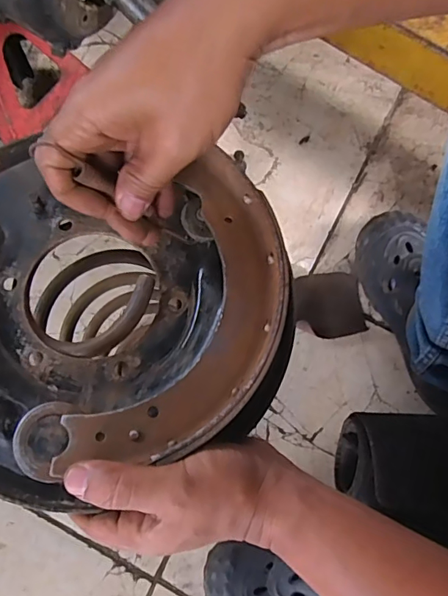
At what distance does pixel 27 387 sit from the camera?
0.980 feet

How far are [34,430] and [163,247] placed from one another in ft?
0.497

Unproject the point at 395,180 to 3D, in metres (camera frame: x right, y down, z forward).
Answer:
(0.242, -0.166, 0.712)

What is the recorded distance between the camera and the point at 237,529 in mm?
264

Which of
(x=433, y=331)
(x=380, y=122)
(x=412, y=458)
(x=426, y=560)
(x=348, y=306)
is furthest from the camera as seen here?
(x=380, y=122)

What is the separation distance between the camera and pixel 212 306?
1.048 ft

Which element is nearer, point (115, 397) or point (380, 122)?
point (115, 397)

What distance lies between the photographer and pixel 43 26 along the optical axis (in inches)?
16.23

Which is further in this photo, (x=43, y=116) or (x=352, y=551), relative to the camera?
(x=43, y=116)

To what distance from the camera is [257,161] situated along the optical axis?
70.4 cm

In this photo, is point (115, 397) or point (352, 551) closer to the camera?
point (352, 551)

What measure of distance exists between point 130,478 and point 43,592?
413 millimetres

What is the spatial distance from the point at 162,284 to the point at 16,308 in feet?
0.328

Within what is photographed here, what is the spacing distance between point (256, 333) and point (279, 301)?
0.083ft

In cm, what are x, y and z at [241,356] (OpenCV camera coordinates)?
(1.0, 3.7, 29.6)

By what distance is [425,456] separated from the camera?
41.3 centimetres

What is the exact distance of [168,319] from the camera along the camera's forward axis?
0.327 meters

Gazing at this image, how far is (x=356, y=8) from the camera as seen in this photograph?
0.760 feet

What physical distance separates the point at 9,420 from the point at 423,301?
39.0 cm

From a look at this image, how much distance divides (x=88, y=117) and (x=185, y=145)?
1.89 inches

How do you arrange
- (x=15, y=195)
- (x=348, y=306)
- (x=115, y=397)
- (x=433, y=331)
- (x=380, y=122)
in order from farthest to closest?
(x=380, y=122) > (x=348, y=306) > (x=433, y=331) > (x=15, y=195) > (x=115, y=397)

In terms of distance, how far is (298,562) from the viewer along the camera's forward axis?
0.822ft

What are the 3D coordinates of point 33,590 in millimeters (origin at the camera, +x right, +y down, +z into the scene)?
(-220, 338, 528)
